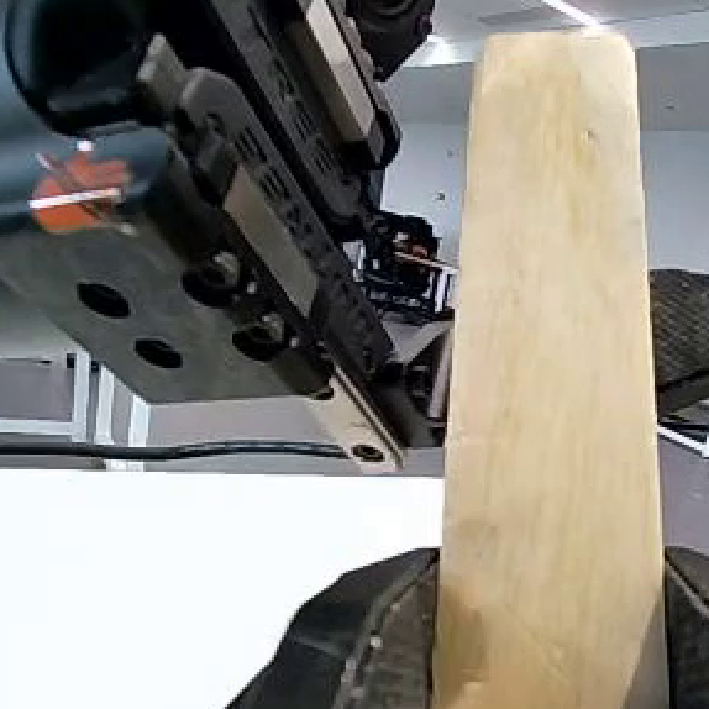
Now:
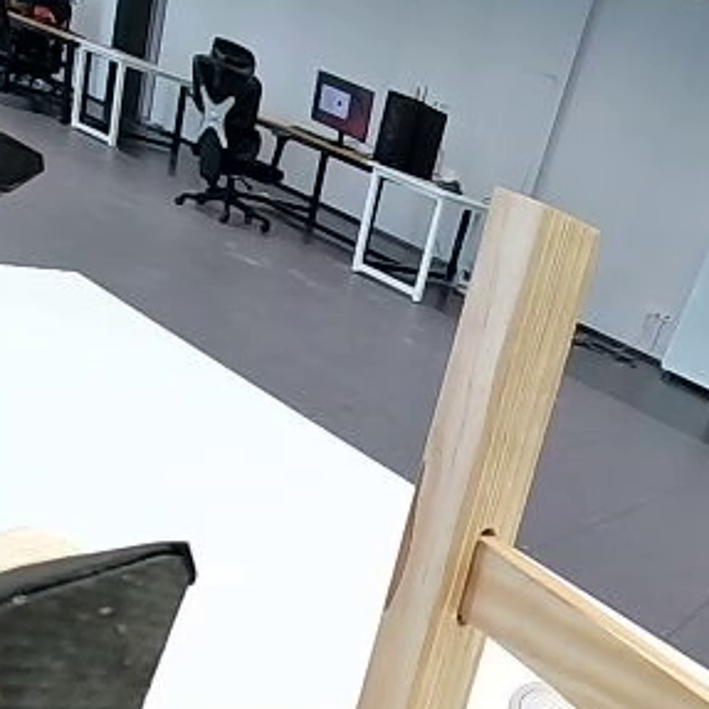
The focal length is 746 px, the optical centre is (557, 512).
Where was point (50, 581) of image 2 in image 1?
on the gripper
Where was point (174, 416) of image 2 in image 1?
hidden
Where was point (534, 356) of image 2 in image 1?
out of view
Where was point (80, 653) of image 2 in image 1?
on the gripper
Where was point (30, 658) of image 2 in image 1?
on the gripper
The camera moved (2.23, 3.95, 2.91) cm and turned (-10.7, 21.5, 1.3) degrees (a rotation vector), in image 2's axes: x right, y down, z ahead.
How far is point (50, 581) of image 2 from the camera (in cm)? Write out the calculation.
Same point in image 1: it moves with the camera, so can't triangulate
Depth ≈ 7.0 cm
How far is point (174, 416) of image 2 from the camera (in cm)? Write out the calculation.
Same point in image 1: hidden, so can't triangulate
Depth ≈ 53.8 cm
